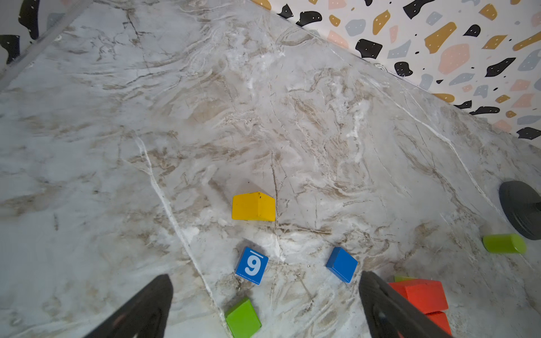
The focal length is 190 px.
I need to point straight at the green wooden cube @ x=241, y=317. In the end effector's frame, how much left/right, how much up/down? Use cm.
left 2.6cm and down 12.6cm
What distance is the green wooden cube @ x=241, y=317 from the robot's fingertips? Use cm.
14.1cm
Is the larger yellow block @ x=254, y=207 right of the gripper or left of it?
left
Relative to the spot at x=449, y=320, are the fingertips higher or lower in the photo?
higher
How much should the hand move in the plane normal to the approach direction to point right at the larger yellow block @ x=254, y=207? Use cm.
left 1.3cm and down 4.5cm
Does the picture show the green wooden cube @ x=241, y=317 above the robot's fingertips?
no
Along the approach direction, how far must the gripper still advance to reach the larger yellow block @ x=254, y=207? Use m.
0.130m
